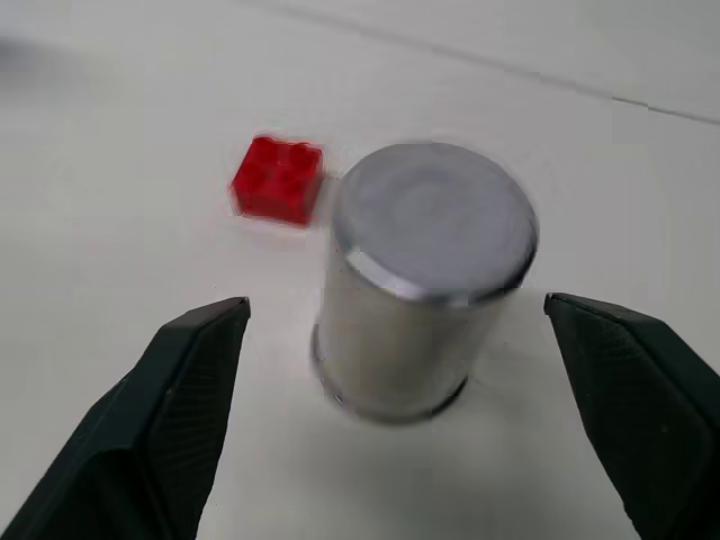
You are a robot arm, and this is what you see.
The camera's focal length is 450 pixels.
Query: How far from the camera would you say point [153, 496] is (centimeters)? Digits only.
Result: 6.0
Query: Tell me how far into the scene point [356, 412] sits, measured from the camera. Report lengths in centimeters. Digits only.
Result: 15.5
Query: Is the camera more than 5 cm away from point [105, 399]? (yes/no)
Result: Yes
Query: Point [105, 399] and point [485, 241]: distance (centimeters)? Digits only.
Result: 8.4
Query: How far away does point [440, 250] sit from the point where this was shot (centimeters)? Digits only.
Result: 10.4
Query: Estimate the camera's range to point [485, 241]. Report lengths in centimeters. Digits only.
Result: 10.6
